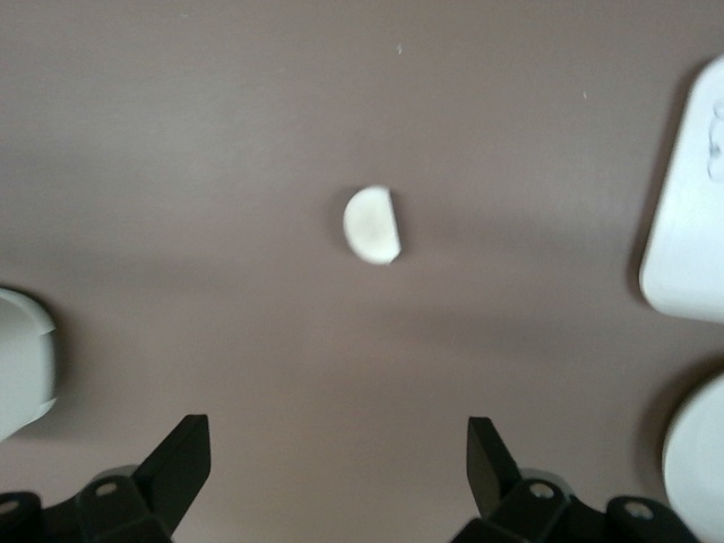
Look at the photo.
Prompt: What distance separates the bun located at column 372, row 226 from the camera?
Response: About 365 mm.

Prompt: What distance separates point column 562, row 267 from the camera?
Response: About 407 mm.

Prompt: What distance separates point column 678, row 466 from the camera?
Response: About 437 mm.

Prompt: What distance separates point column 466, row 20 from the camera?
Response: About 364 mm.

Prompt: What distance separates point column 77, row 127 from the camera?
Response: About 380 mm.

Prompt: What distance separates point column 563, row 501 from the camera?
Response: About 100 mm.

